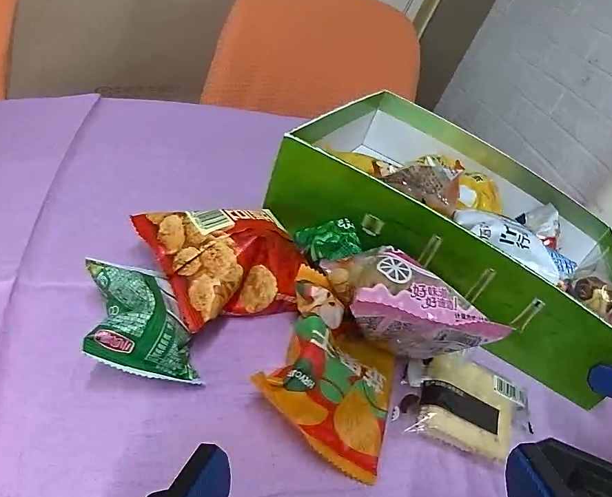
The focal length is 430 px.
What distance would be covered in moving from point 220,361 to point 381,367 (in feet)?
0.26

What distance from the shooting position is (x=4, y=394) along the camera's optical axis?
0.15 m

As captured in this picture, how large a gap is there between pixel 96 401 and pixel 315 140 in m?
0.22

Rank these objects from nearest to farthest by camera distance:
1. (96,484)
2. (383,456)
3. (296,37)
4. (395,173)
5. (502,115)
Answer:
(96,484), (383,456), (395,173), (296,37), (502,115)

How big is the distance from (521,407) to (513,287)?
7.1cm

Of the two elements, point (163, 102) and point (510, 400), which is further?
point (163, 102)

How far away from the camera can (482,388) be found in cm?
20.9

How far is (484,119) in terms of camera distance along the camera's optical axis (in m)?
0.91

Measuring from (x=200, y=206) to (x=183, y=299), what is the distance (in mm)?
110

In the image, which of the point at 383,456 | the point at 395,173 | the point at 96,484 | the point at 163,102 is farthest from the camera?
the point at 163,102

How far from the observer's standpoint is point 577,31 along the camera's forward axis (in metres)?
0.65

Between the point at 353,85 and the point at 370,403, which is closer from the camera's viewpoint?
the point at 370,403

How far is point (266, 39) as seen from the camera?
0.61m

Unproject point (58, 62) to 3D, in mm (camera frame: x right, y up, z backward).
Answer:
(-440, 347, -610)

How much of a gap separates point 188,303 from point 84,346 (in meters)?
0.05

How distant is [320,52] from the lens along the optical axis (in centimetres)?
64.3

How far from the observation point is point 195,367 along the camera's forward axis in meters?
0.19

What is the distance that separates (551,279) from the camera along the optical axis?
0.814 feet

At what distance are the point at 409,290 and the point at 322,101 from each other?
566 millimetres

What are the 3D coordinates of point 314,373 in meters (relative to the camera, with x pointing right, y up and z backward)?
(0.003, -0.053, -0.174)

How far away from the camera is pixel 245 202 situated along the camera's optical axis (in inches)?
12.02

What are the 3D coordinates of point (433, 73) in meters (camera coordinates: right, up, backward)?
(0.321, 0.484, -1.047)

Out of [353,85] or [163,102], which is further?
[353,85]
